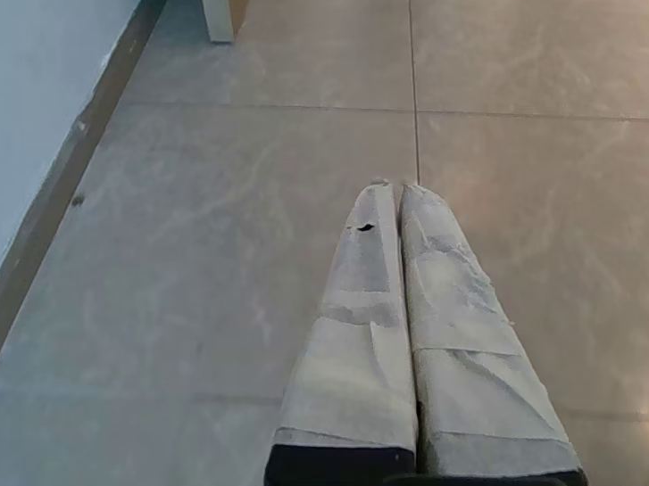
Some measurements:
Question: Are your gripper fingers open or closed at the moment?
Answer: Closed, or nearly so

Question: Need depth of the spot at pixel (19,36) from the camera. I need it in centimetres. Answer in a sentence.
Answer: It's roughly 86.4 centimetres from the lens.

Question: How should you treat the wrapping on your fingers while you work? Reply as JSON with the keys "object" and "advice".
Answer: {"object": "finger wrapping", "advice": "Avoid scraping it on rough or sharp edges, as it is already wrinkled and worn."}

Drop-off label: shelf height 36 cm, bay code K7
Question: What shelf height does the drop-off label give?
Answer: The label gives a shelf height of 36 cm.

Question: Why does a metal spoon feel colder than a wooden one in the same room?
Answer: Metal conducts heat away from your hand faster than wood does, so it feels colder even at the same temperature.

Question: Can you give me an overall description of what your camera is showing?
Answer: I'm looking down at a floor of large greyish-beige tiles, with my two pale, tape-wrapped fingers reaching in from the bottom. A pale wall with a darker skirting strip runs along the left side, and the bottom end of something pale stands on the floor near the top.

